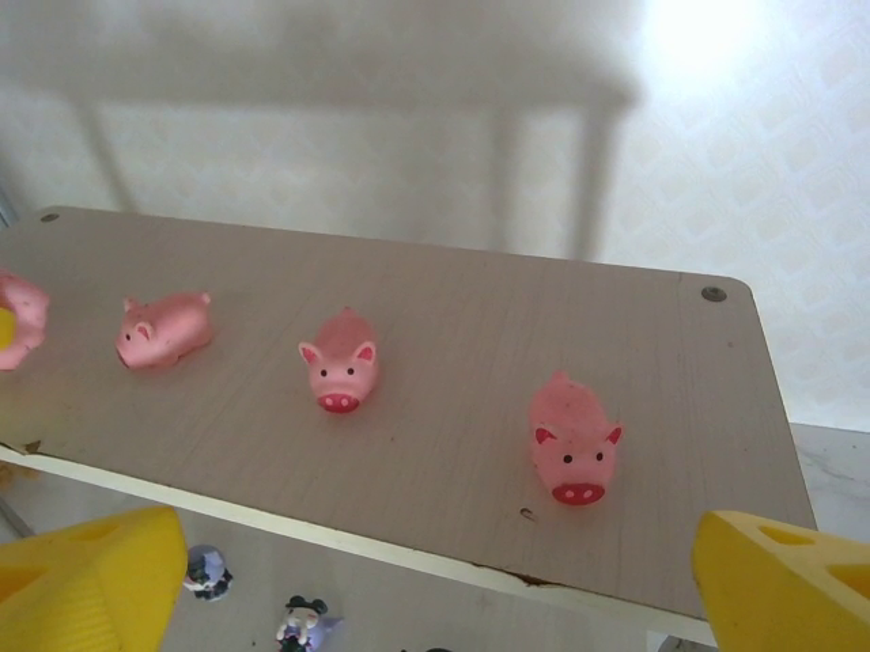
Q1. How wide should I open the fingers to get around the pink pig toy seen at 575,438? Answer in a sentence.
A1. It measures about 4.2cm.

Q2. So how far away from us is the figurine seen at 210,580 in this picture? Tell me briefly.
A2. Close to 43.1cm.

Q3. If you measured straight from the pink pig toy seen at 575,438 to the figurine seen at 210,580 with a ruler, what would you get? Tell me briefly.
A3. About 37.5cm.

